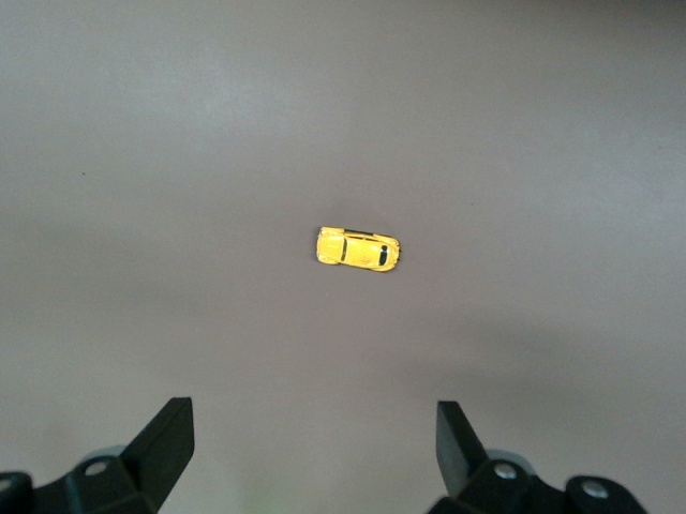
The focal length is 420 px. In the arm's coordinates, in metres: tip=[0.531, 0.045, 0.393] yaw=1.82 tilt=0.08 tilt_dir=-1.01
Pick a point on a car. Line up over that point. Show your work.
Car: pixel (368, 251)
Going straight down, the gripper lands at: (355, 265)
Offset right in the picture ≈ 0.016 m
Offset up in the picture ≈ 0.019 m
Picture right, in the arm's axes = (cos(yaw), sin(yaw)) = (cos(1.82), sin(1.82)) = (-0.247, 0.969)
Picture up, in the arm's axes = (-sin(yaw), cos(yaw)) = (-0.969, -0.247)
Move = offset right * picture right + offset up * picture up = 0.016 * (-0.247, 0.969) + 0.019 * (-0.969, -0.247) = (-0.022, 0.011) m
Target = tip + move = (0.531, 0.045) + (-0.022, 0.011) = (0.509, 0.056) m
Length of the move = sqrt((-0.022)^2 + 0.011^2) = 0.025 m
Lined up before moving (within 0.02 m)? 0.025 >= 0.02, so no
